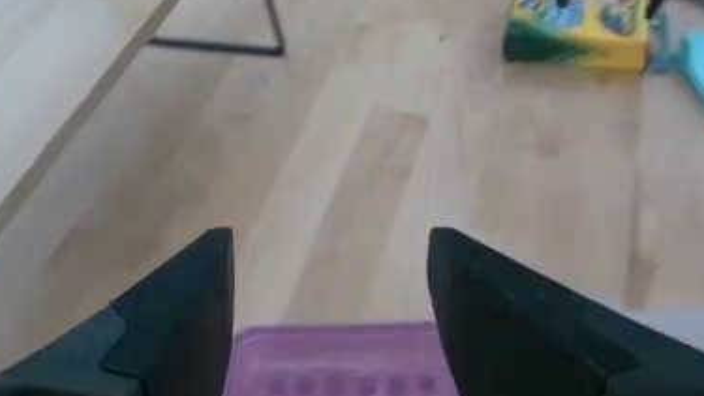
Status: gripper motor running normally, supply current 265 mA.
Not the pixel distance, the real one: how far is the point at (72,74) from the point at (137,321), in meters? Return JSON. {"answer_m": 0.299}
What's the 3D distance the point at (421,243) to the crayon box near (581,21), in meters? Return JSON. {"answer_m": 0.218}
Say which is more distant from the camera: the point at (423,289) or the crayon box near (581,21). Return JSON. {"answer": "crayon box near (581,21)"}
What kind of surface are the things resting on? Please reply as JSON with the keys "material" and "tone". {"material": "wood", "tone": "light"}
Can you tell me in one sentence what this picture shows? A gripper's two dark fingers reach over a light wooden surface, with a purple plastic object between them and a yellow and green box farther back.
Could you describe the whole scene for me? The view looks down past two dark gripper fingers onto a pale wooden surface made of strips. A purple plastic item with a row of small square marks or holes sits at the bottom, and a yellow and green box is at the top right beside something light blue. At the top left there is a pale panel edge and a thin dark bar bent at an angle.
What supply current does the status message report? The reported supply current is 265 mA.
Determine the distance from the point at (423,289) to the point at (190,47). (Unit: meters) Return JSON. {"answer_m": 0.331}
